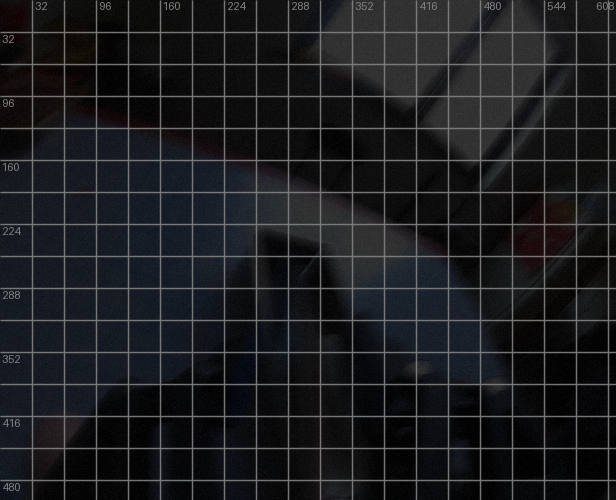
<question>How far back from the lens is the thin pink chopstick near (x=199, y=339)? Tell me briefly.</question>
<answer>Roughly 192 mm from the viewpoint.</answer>
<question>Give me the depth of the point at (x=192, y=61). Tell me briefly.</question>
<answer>I'd say 807 mm.</answer>
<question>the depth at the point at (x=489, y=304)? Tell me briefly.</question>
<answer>Roughly 1484 mm from the viewpoint.</answer>
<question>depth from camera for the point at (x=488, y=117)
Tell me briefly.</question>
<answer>It's roughly 1220 mm from the lens.</answer>
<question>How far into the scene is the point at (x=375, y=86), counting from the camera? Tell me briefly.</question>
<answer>I'd estimate 1108 mm.</answer>
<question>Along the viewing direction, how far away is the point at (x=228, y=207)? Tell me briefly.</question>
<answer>Around 334 mm.</answer>
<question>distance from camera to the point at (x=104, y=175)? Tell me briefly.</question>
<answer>250 mm from the camera.</answer>
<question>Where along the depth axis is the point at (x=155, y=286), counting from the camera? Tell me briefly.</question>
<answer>204 mm.</answer>
